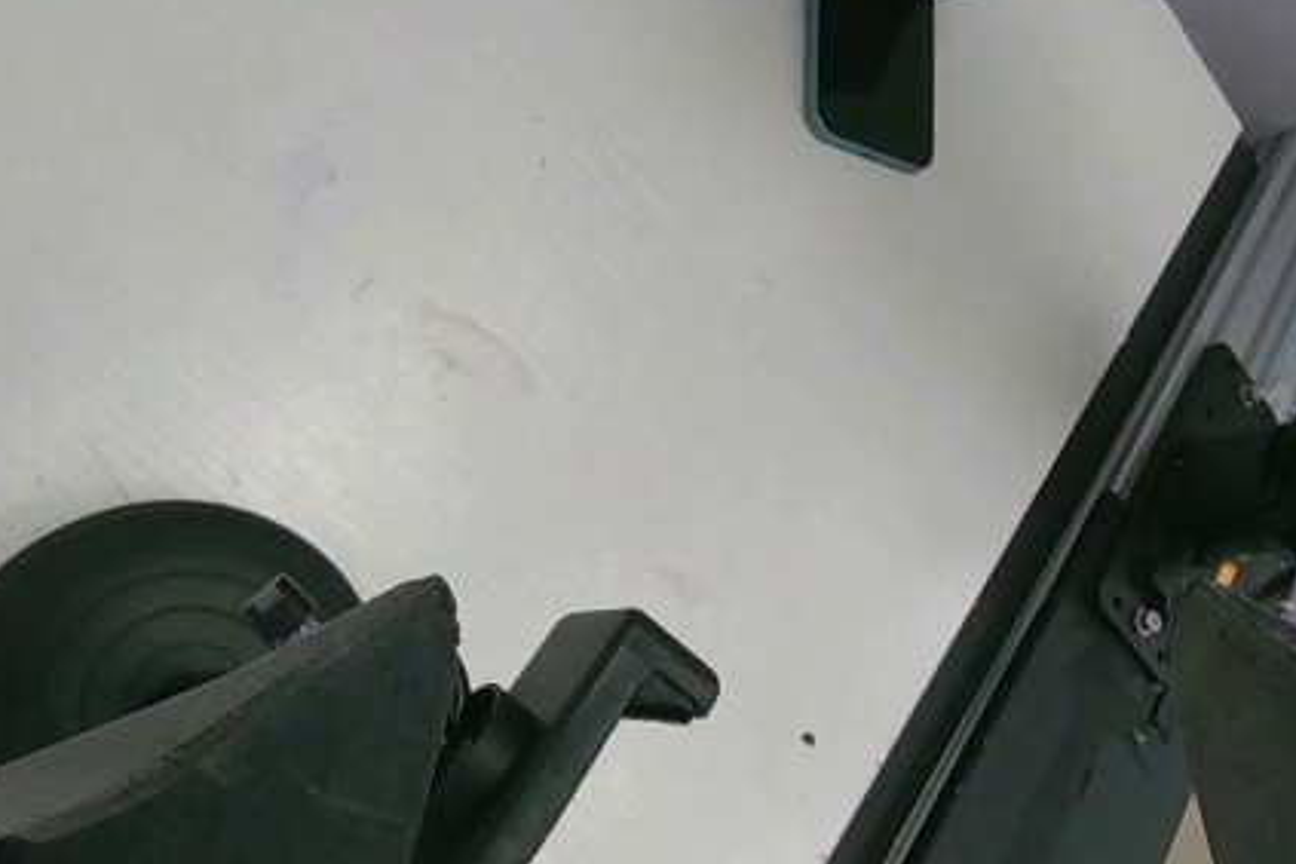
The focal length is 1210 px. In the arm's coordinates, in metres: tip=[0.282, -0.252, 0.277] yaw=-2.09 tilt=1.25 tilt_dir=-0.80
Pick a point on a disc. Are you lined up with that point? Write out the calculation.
Disc: pixel (117, 611)
Spot straight below the gripper: (239, 708)
Gap right in the image ≈ -0.036 m
Gap up in the image ≈ 0.023 m
Image right, in the arm's axes = (cos(yaw), sin(yaw)) = (cos(-2.09), sin(-2.09)) = (-0.496, -0.868)
Image up, in the arm's axes = (-sin(yaw), cos(yaw)) = (0.868, -0.496)
Move = gap right · image right + gap up · image up = -0.036 · (-0.496, -0.868) + 0.023 · (0.868, -0.496) = (0.038, 0.020) m
Target = tip + move = (0.282, -0.252) + (0.038, 0.020) = (0.320, -0.232) m
Length of the move = √(0.038² + 0.020²) = 0.043 m
Lined up (within 0.02 m)? 0.043 ≥ 0.02, so no
